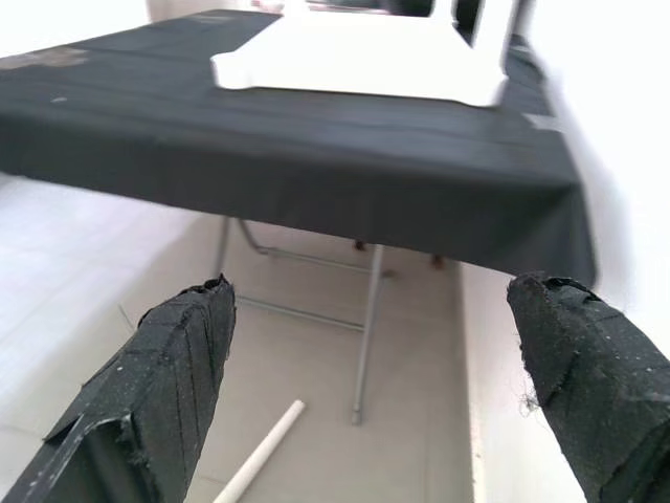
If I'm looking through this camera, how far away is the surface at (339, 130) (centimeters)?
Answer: 47.5 cm.
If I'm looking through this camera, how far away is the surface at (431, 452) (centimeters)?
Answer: 90.5 cm.
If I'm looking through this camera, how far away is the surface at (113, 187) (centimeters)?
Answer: 52.3 cm.
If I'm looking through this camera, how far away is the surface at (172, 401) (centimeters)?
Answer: 7.0 cm.
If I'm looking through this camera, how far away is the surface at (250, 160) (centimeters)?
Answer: 45.3 cm.
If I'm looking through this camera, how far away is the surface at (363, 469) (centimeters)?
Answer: 86.9 cm.
